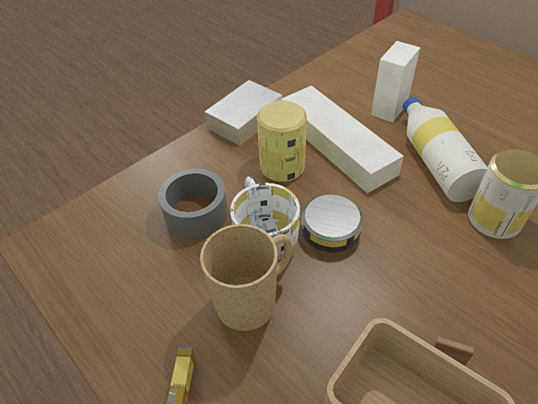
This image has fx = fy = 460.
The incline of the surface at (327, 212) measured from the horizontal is 0 deg.
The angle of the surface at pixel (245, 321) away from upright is 3 deg.
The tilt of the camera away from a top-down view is 42 deg.
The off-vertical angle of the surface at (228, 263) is 3 deg.
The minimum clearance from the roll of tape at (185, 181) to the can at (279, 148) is 0.08 meters.
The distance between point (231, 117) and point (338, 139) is 0.19 meters.
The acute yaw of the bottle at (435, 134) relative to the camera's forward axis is 11 deg.
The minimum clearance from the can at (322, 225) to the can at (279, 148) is 0.07 meters.
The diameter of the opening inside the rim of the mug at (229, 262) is 0.08 meters.
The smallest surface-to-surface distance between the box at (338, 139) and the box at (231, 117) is 0.01 meters.
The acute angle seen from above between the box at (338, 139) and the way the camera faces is 32 deg.
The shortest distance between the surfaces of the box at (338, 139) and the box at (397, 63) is 0.07 meters.
